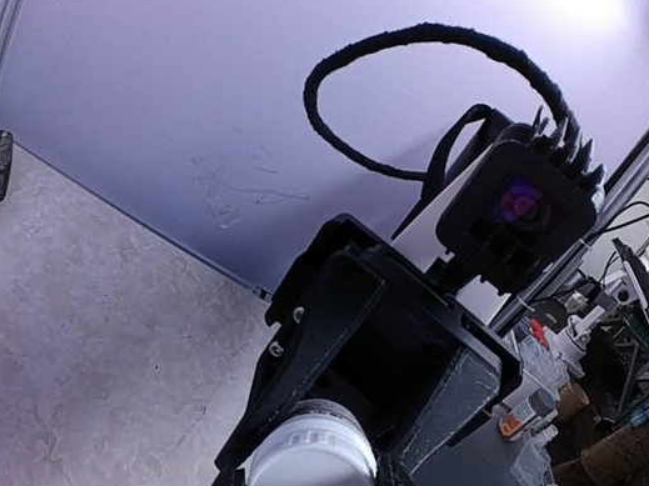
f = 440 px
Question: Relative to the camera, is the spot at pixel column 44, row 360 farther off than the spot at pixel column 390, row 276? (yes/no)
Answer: yes

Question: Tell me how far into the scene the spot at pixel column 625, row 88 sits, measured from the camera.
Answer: roughly 21.4 inches

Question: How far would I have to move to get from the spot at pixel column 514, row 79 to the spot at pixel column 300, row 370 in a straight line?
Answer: roughly 23.4 inches

